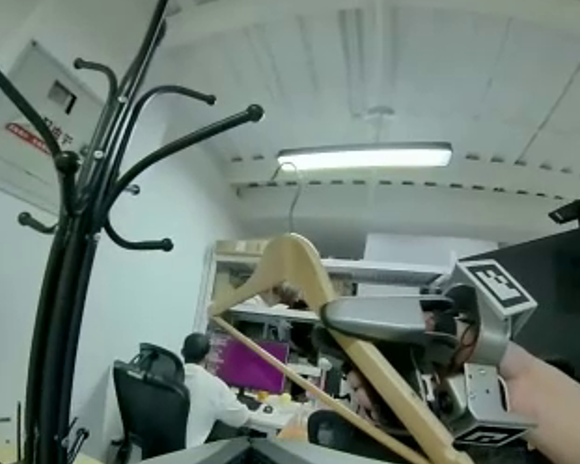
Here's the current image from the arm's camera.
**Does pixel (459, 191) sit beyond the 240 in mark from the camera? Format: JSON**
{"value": false}

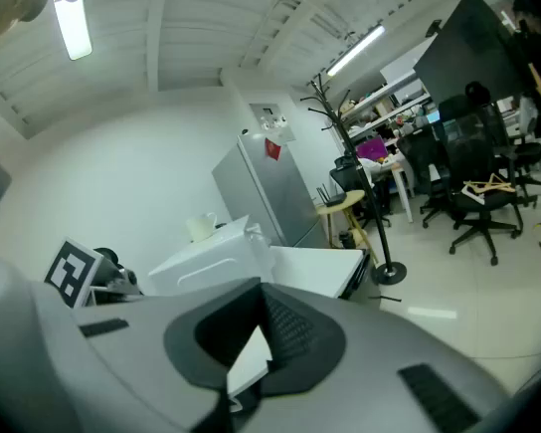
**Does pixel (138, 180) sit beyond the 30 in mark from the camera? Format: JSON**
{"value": true}

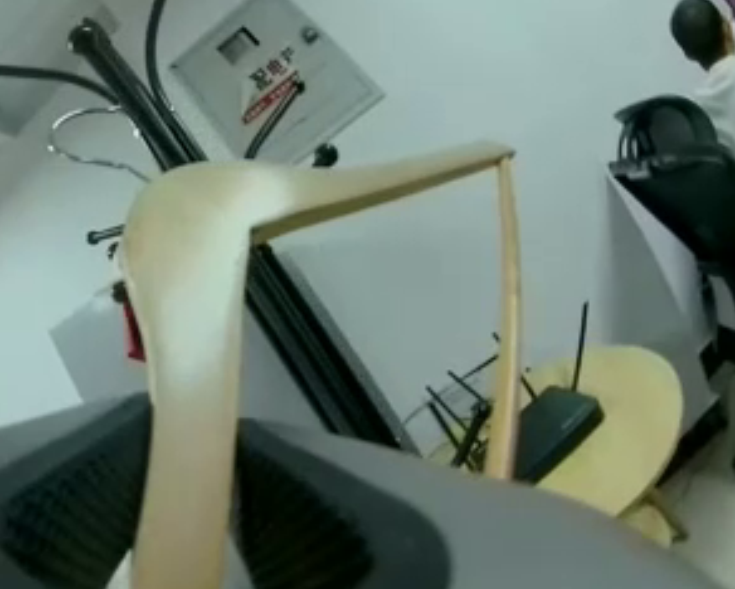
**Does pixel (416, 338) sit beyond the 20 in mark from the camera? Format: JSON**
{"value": true}

